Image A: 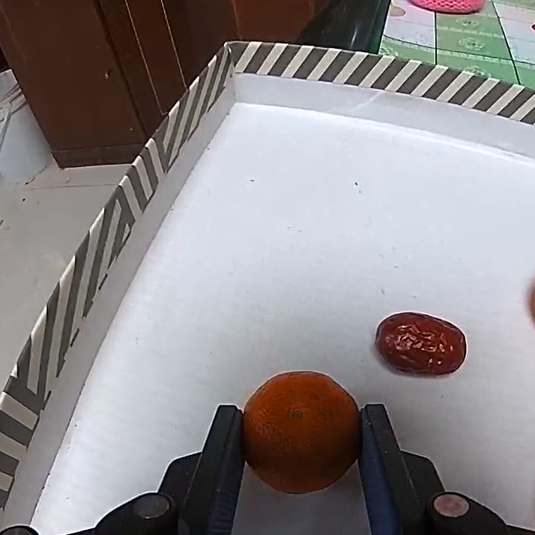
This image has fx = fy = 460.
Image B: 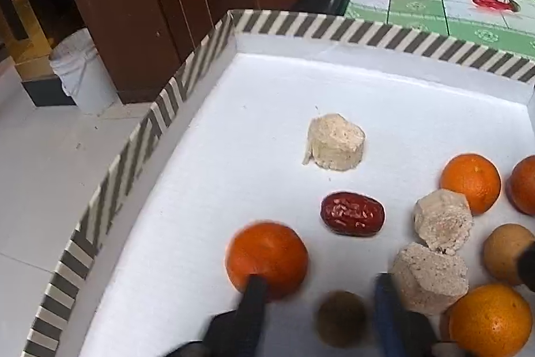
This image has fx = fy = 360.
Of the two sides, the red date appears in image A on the right.
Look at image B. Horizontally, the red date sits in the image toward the right.
